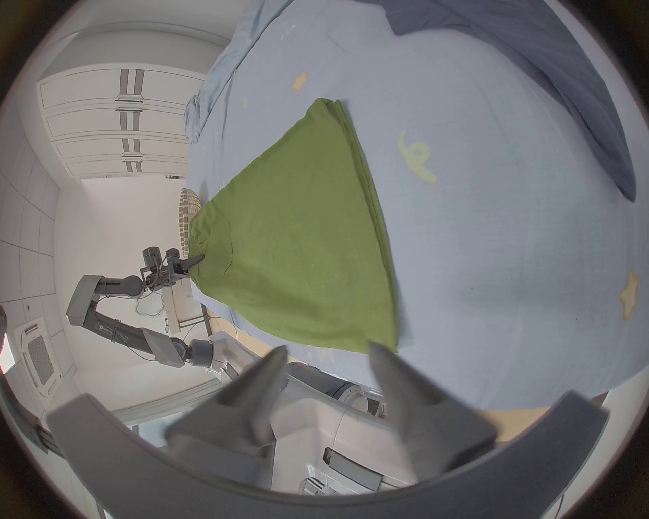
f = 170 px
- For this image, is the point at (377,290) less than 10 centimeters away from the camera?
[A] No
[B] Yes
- [A] No
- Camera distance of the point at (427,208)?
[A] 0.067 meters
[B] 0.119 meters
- [B] 0.119 meters
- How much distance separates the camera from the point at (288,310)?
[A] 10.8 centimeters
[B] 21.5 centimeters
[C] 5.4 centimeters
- [B] 21.5 centimeters
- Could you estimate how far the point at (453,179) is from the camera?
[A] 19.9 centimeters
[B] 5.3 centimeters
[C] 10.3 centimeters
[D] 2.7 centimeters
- [C] 10.3 centimeters
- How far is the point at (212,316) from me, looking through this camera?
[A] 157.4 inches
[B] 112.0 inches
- [B] 112.0 inches
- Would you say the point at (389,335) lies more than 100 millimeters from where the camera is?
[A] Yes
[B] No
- [A] Yes
